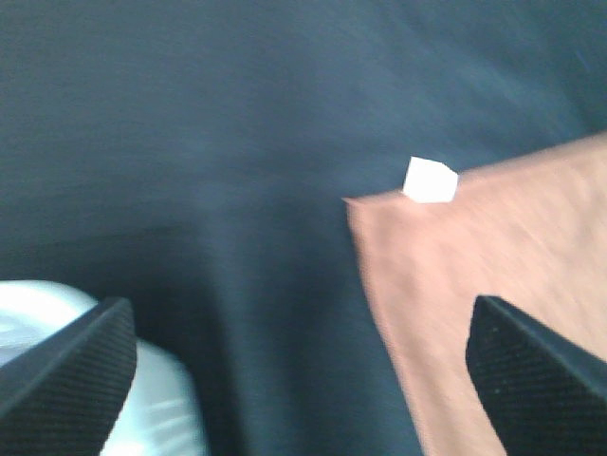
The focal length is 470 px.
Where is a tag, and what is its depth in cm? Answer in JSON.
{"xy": [429, 180], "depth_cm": 41.6}
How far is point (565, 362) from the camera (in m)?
0.085
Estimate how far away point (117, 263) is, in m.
0.393
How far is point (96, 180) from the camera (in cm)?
41.7
